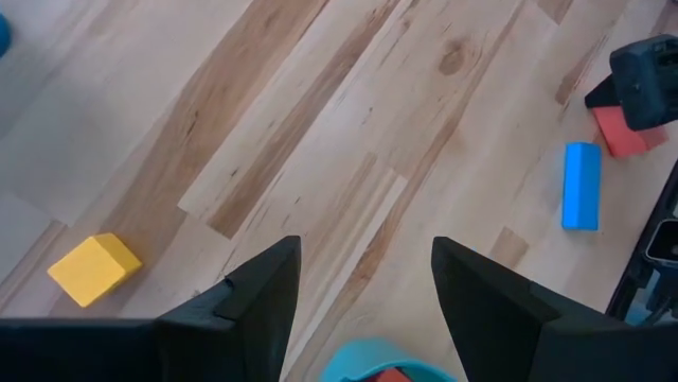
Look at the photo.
The object referred to as the blue bar block @ x=583, y=153 is roughly 7.6 cm long.
The red block @ x=629, y=142 lies at roughly 32.0 cm from the camera.
The estimated depth of the blue bar block @ x=583, y=153 from the camera is 29.8 cm.
The blue bar block @ x=583, y=153 measures 3.1 cm across.
